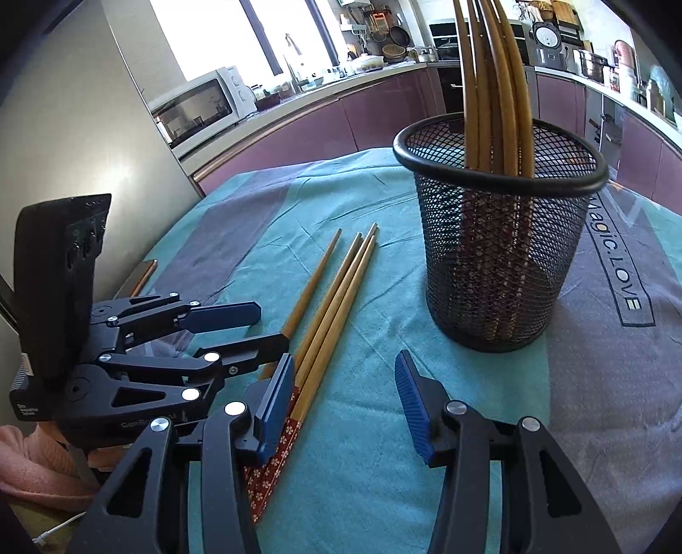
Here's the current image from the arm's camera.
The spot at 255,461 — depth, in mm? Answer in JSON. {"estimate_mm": 63}
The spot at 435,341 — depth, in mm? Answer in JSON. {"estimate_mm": 132}
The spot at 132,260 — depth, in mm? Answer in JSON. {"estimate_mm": 387}
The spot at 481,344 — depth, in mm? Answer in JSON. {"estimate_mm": 117}
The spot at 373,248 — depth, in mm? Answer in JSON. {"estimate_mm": 192}
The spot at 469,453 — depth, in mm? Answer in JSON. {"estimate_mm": 55}
